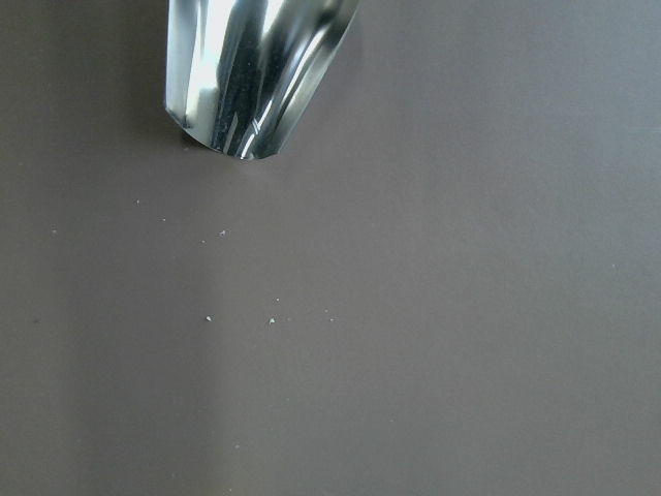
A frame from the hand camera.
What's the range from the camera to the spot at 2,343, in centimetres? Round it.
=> Depth: 29 centimetres.
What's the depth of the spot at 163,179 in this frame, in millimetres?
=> I'd estimate 285 millimetres.
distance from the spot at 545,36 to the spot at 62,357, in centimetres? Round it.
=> About 35 centimetres.
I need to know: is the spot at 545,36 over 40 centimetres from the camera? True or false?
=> False
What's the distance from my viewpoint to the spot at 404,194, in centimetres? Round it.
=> I'd estimate 29 centimetres.
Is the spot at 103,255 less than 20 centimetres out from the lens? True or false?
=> False
